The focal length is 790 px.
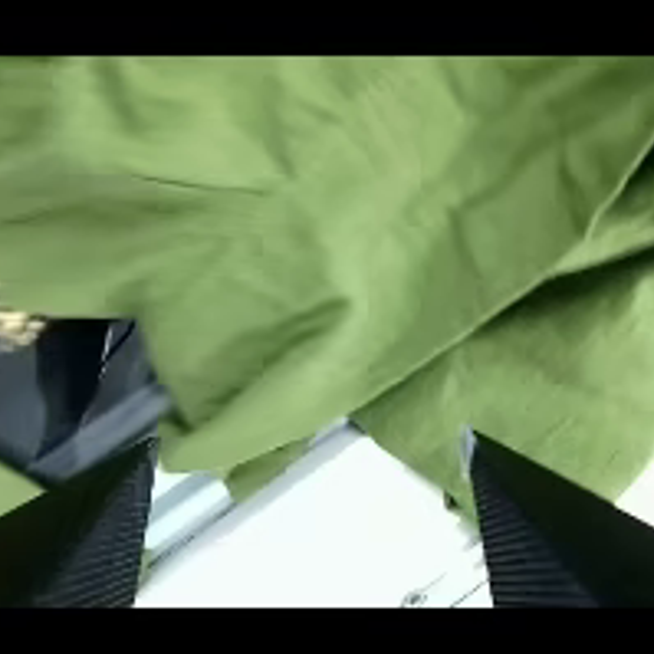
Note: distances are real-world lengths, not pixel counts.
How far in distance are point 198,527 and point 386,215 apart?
14.5 cm

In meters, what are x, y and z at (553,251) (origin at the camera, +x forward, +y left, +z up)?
(0.296, -0.084, 0.028)

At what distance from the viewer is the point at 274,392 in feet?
0.954

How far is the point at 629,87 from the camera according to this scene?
28.5 centimetres

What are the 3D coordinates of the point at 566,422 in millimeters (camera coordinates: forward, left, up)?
(302, -91, -36)

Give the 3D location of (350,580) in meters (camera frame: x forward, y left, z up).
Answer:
(0.335, -0.010, -0.108)

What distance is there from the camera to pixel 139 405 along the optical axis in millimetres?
303

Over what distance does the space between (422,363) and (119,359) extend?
4.58 inches

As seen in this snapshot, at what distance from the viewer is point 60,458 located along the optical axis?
0.978 feet

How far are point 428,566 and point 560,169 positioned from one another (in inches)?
6.83

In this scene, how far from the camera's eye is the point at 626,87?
11.25 inches

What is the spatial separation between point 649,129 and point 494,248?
0.066 meters

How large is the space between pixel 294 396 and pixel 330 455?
0.140 feet

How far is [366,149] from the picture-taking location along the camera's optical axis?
293 millimetres

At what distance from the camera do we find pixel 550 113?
294mm

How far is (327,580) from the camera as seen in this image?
1.090ft

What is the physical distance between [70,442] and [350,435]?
11.1 cm

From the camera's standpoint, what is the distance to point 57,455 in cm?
29.8
